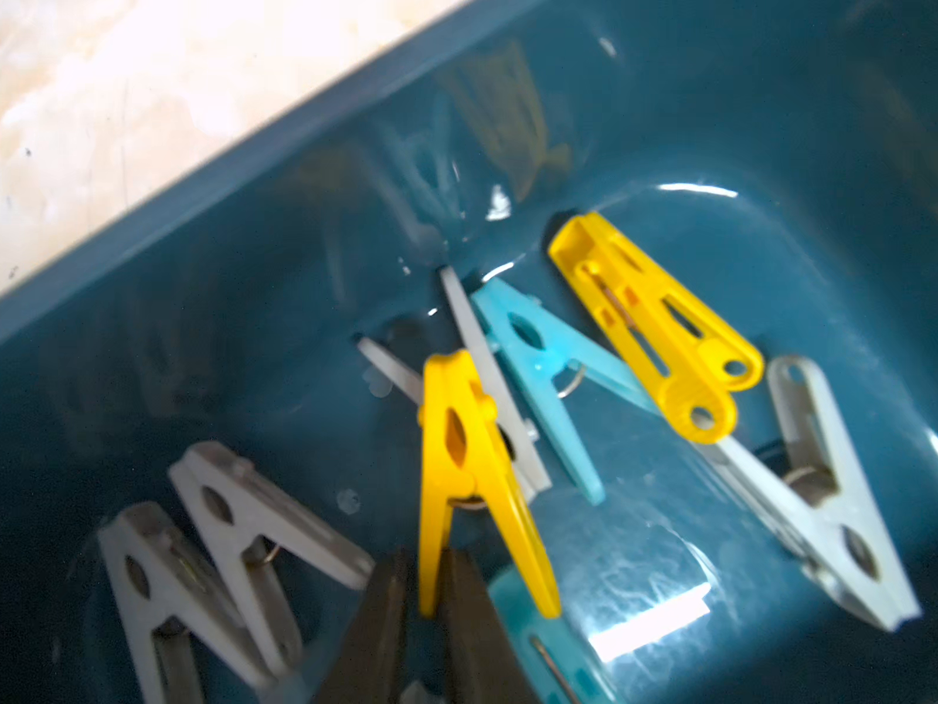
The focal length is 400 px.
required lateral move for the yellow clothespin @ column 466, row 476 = Right.
